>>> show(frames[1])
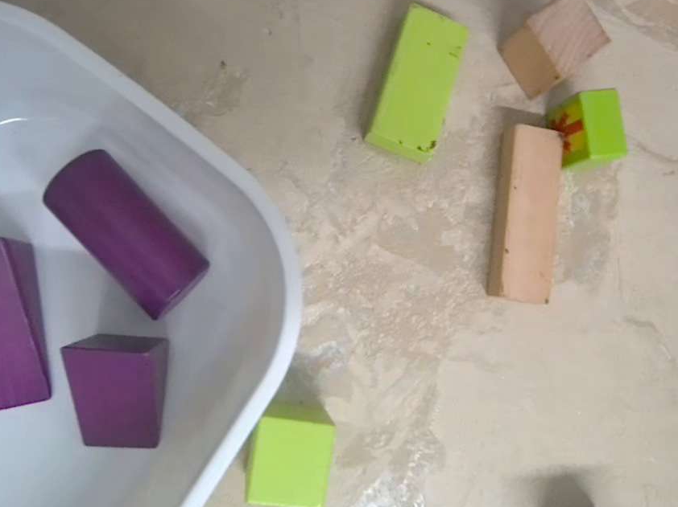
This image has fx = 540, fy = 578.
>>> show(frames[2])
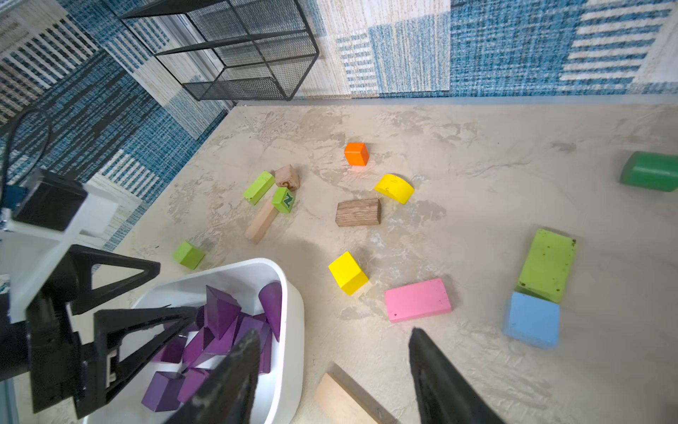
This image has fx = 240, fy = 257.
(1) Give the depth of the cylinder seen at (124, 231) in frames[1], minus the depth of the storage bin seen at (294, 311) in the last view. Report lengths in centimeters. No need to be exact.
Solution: -6 cm
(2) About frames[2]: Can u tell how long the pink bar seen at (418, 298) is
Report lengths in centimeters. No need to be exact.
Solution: 6 cm
